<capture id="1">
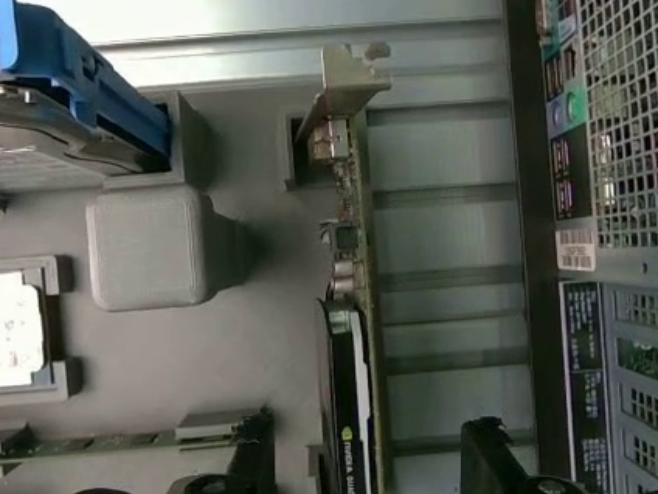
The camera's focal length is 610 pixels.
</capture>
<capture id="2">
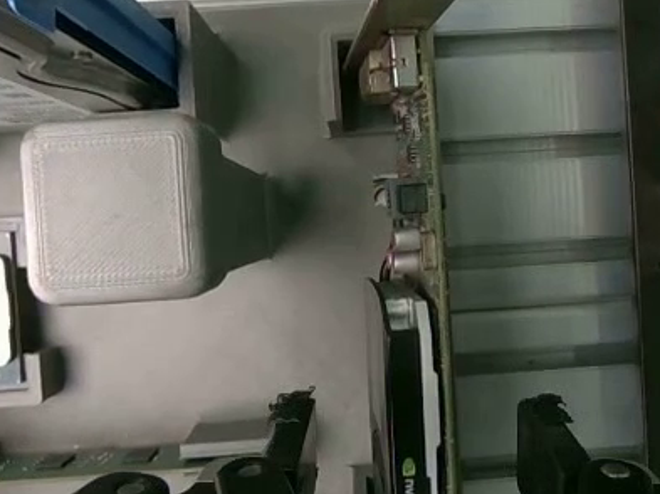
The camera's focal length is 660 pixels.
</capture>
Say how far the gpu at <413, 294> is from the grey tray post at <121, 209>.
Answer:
The distance is about 88 millimeters.
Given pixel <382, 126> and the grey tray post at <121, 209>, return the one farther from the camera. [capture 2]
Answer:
Pixel <382, 126>, it's more distant.
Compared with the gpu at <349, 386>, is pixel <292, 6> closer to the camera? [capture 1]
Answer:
No
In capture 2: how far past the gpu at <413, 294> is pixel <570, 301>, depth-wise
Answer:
By about 74 millimeters.
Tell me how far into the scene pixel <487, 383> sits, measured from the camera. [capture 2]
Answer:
Looks like 247 millimeters.
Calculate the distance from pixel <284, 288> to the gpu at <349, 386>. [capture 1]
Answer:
87 millimeters or so.
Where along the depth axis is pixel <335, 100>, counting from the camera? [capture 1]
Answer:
That's 182 millimeters.
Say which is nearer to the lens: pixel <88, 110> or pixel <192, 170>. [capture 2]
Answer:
That would be pixel <192, 170>.
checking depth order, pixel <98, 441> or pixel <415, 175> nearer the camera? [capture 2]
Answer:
I'd say pixel <415, 175>.
